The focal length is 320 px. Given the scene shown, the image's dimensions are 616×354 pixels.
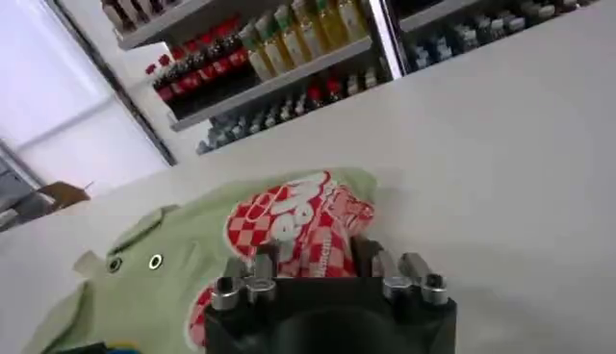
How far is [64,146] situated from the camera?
7.498 ft

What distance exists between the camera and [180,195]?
466 millimetres

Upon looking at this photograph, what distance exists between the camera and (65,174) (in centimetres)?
243.0

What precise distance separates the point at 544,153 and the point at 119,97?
7.526ft

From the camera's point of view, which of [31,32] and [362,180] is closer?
[362,180]

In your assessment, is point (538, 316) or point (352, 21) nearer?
point (538, 316)

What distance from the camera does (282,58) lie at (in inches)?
45.69

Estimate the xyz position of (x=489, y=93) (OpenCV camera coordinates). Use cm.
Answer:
(18.1, -9.1, 32.2)

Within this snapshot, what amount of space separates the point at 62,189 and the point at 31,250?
6.836ft

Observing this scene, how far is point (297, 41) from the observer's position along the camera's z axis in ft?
3.69

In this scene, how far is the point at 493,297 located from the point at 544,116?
0.576ft

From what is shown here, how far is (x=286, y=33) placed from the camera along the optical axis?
1.12m

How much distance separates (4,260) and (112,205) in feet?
0.77

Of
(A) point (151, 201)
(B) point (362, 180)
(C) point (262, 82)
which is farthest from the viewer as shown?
(C) point (262, 82)

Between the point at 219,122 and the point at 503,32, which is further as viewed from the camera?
the point at 219,122

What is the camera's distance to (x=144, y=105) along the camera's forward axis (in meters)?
2.04

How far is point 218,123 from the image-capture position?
1.59m

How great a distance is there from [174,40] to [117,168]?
4.253 ft

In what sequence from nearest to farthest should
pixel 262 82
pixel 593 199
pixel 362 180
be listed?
pixel 593 199, pixel 362 180, pixel 262 82

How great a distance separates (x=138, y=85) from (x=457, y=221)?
220.8 cm

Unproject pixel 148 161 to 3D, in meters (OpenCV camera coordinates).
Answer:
(-1.167, -0.157, 2.267)

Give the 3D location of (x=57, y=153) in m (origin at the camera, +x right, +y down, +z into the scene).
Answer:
(-1.879, -0.219, 2.326)

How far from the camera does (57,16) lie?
176.0cm
